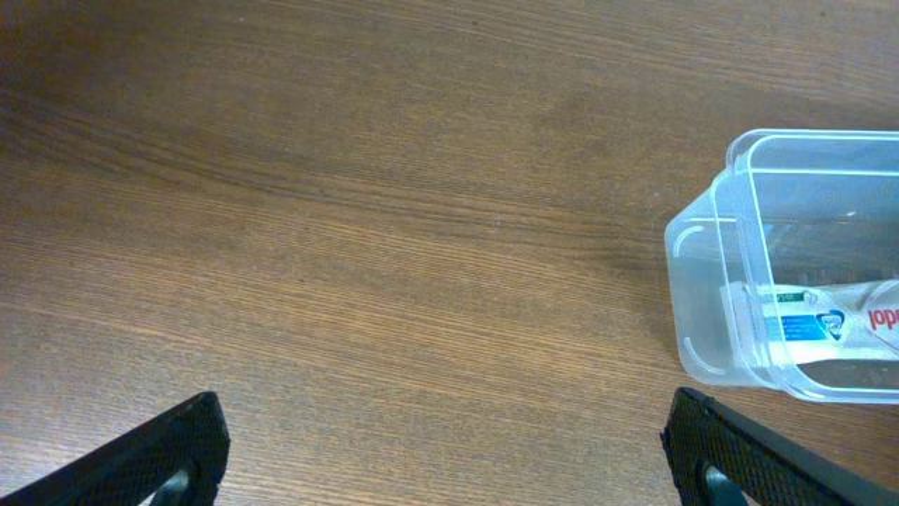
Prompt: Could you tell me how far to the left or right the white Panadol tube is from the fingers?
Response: 22.8 cm right

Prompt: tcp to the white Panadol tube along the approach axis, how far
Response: Approx. 15.1 cm

